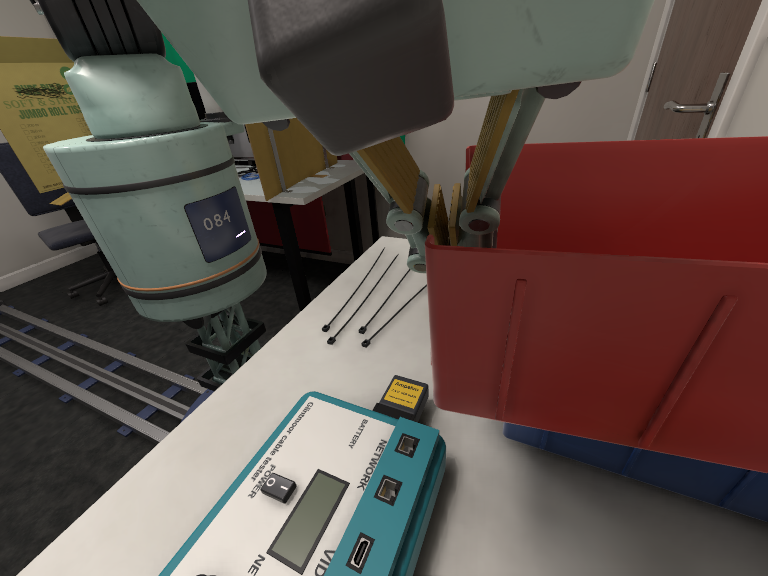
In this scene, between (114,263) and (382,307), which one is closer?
(382,307)

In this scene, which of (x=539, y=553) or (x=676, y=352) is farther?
(x=539, y=553)

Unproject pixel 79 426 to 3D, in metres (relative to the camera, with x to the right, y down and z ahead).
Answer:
(-1.265, 0.575, 1.391)

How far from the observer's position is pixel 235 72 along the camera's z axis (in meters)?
0.096

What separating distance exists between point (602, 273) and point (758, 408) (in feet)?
0.299

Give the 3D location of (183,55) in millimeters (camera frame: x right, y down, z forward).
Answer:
(-56, -65, 94)

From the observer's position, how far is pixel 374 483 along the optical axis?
263 millimetres

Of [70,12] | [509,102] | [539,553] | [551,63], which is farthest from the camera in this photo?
[70,12]

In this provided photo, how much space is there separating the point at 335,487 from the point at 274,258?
8.259ft

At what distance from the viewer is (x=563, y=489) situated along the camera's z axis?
29.8cm

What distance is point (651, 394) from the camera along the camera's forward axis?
0.147 metres

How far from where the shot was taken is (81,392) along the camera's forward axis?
149.9 centimetres

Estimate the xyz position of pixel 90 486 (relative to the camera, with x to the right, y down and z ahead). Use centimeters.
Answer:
(-102.3, 69.2, 116.7)

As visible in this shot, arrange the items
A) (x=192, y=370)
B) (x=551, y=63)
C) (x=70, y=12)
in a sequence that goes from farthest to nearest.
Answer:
(x=192, y=370) > (x=70, y=12) > (x=551, y=63)

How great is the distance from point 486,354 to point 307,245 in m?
1.848

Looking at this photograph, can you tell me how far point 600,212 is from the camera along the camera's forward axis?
290mm

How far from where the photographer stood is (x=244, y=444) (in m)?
0.360

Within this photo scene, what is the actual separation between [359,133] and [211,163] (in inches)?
26.54

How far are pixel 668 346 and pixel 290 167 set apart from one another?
5.030 ft

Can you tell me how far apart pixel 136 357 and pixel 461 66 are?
6.786ft

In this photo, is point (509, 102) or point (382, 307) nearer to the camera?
point (509, 102)

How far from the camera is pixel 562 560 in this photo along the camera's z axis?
255 millimetres

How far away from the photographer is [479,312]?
0.488 feet
